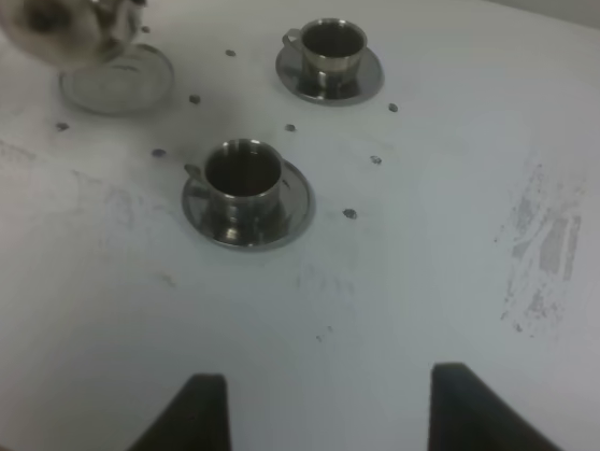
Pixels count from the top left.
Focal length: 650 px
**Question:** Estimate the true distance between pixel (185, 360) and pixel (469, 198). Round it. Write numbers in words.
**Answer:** twenty-five centimetres

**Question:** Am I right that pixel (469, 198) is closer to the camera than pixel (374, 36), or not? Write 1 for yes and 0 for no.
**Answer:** 1

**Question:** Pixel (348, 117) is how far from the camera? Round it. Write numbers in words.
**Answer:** fifty-six centimetres

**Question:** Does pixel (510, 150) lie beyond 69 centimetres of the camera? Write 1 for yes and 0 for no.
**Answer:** 0

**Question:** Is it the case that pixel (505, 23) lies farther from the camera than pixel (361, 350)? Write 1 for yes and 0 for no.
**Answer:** 1

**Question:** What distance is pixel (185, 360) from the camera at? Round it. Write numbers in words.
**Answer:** forty centimetres

